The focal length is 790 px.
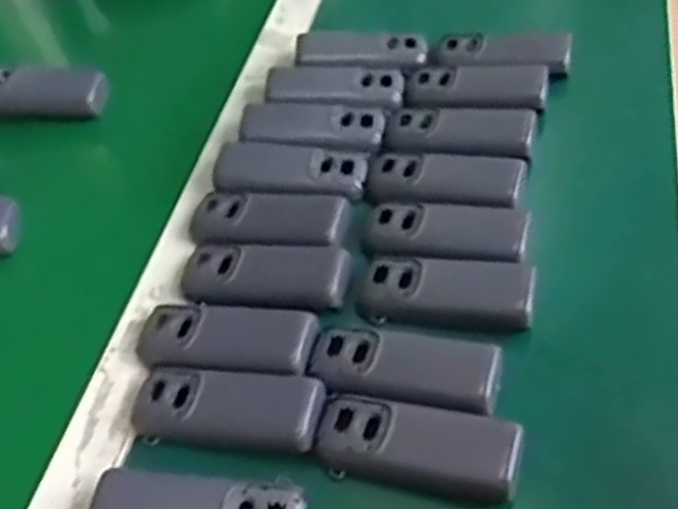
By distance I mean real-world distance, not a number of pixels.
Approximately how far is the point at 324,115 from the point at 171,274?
16.3 centimetres

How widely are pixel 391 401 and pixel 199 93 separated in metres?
0.591

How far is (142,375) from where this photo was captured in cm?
46.9

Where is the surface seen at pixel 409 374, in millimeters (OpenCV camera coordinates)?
(38, 65, 430)

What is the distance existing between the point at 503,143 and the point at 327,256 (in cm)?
15.2

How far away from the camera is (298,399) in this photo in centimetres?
42.3

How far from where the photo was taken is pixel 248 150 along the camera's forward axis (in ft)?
1.843

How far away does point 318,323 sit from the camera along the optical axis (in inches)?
18.15

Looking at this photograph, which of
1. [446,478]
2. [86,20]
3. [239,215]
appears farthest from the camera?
[86,20]

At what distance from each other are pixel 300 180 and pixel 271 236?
5.1 centimetres

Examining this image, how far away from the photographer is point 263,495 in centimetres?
39.7

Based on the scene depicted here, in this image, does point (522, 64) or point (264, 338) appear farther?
point (522, 64)

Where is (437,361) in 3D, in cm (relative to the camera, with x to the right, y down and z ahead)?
(5.4, 5.8, 43.0)

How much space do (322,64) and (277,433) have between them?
1.035ft

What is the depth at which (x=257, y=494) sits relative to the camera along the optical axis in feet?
1.306

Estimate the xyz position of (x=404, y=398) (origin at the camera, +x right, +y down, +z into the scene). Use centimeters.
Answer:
(3.5, 7.7, 42.5)

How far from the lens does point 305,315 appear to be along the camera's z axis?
0.461m

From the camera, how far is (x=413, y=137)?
0.563 meters

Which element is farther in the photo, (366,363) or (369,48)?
(369,48)

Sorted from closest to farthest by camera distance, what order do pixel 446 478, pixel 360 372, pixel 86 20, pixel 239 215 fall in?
pixel 446 478, pixel 360 372, pixel 239 215, pixel 86 20

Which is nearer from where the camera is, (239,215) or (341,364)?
(341,364)

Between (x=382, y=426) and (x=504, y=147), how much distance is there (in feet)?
0.745

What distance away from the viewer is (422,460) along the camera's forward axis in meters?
0.398
